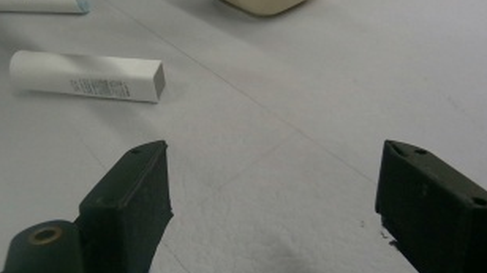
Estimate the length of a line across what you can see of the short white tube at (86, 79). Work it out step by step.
Actual size ~ 2.4 cm
Endpoints: (85, 96), (88, 55)
Size in pixels = sqrt((88 - 85)**2 + (96 - 55)**2) = 41 px
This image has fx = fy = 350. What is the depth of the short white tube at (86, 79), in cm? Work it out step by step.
Depth = focal length * actual size / size in pixels = 350 * 2.4 / 41 = 20.5 cm
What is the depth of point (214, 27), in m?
0.27
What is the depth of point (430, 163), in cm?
8.3
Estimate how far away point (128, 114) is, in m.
0.20
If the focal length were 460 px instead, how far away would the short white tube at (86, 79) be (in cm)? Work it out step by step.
Depth = focal length * actual size / size in pixels = 460 * 2.4 / 41 = 26.9 cm
